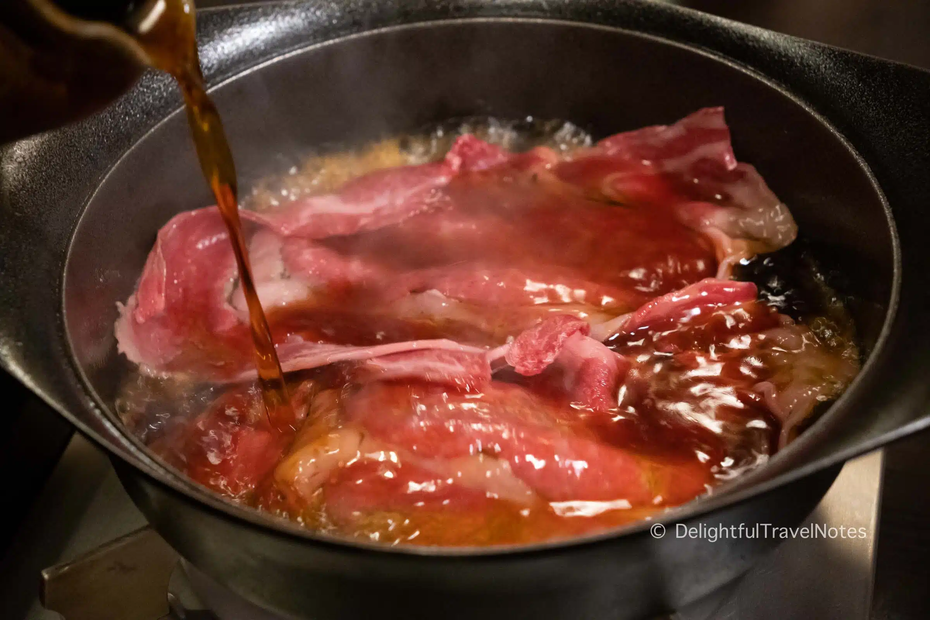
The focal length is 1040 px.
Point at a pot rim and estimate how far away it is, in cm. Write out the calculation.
Pixel: (346, 543)
Opposite edges: (86, 393), (893, 309)
Apparent size = √((893 - 86)² + (393 - 309)²) = 811 px
Actual size ≈ 23.0 cm
Depth = focal length × actual size / apparent size = 1040 × 23.0 / 811 = 29.5 cm
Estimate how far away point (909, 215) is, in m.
0.371
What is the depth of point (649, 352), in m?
0.410
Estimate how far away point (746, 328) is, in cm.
41.6
